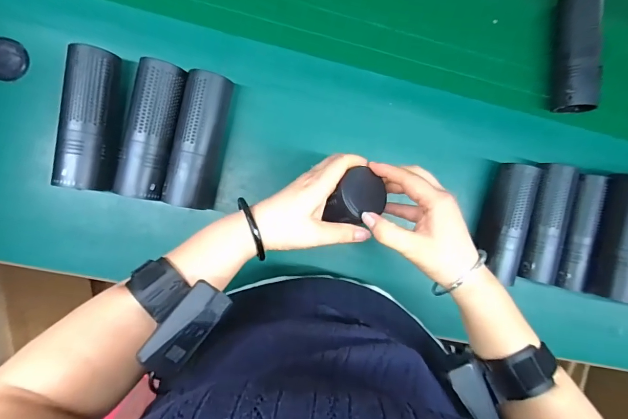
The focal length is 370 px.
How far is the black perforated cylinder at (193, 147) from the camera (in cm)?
46.2
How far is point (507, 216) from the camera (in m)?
0.487
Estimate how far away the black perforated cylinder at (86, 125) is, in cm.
44.6
